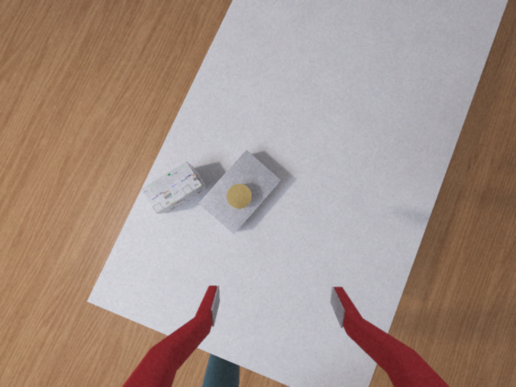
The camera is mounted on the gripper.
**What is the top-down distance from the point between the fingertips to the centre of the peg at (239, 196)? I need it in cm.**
About 7.8 cm

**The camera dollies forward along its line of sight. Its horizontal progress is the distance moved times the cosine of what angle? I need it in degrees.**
About 85°

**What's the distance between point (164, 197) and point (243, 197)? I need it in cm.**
About 13.4 cm

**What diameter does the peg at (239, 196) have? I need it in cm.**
About 4.3 cm

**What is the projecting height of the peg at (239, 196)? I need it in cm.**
About 2.3 cm

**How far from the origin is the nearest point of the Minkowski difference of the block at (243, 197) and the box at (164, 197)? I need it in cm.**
About 1.2 cm

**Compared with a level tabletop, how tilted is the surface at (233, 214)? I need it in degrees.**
About 0°

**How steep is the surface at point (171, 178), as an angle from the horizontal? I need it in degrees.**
About 0°

